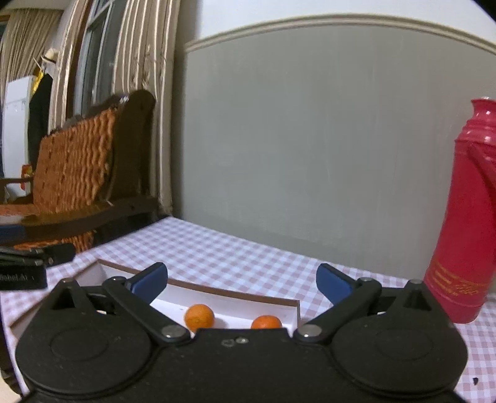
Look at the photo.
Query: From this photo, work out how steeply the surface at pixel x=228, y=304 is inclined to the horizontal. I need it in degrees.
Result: 81
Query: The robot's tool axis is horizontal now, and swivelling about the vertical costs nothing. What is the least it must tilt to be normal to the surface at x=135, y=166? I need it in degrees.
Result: 1
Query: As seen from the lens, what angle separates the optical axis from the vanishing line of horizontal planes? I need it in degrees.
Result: 15
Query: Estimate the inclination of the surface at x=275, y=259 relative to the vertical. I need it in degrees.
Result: 90
